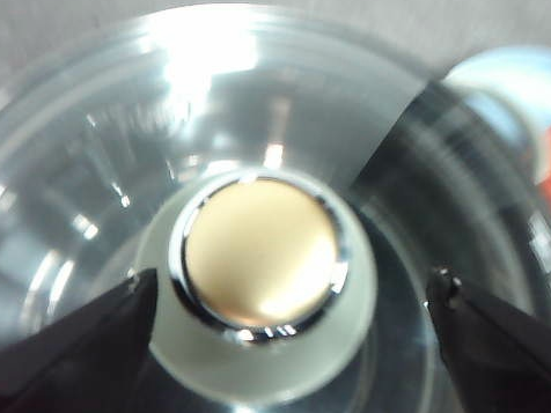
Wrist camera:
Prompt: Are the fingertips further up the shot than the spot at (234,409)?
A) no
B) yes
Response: B) yes

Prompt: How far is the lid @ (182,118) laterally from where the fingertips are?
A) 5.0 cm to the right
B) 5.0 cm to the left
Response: B) 5.0 cm to the left

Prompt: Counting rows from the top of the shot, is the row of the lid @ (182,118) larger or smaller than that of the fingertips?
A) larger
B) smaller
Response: B) smaller

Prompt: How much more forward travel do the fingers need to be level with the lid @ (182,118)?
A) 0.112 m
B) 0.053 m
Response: A) 0.112 m

